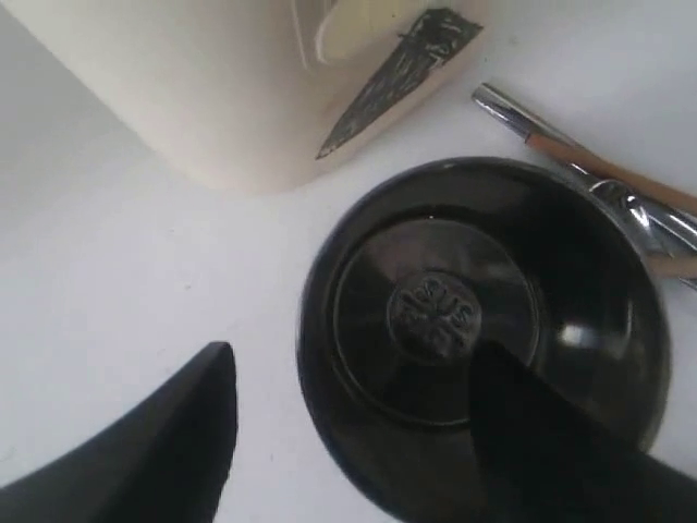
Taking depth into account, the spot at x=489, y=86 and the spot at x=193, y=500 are 197 mm apart.
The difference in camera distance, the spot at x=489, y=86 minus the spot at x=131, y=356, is 33 mm.
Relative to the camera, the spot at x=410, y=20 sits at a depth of 131 mm.
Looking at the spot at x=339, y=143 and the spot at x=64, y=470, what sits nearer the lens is the spot at x=64, y=470.
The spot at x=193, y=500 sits 91 mm from the camera.
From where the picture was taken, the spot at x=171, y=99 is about 116 mm away.
